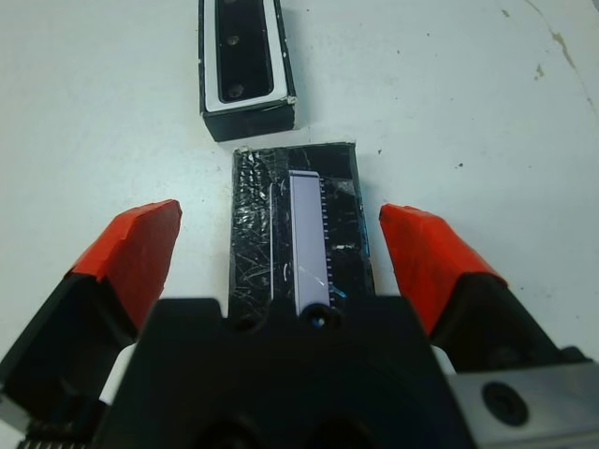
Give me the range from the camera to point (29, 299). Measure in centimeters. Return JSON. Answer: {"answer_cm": 15}
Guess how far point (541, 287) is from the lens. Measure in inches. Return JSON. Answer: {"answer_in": 5}
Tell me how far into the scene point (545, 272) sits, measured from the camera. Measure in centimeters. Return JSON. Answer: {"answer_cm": 12}
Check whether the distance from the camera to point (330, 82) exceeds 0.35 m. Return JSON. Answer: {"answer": false}
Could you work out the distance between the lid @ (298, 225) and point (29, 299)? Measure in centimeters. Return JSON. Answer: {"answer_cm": 15}
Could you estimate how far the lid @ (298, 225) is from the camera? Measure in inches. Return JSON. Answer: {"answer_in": 4}
